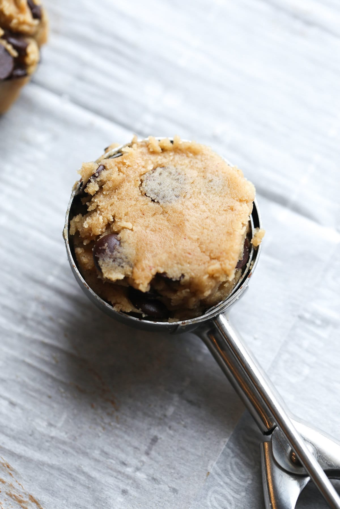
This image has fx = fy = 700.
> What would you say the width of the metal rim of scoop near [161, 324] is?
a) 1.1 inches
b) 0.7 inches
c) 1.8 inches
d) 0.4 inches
c)
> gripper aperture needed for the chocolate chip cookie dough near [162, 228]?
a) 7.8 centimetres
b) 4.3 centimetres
b)
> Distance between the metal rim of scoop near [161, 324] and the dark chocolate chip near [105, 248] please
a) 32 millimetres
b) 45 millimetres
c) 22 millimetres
c)
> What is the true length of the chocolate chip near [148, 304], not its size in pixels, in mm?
11 millimetres
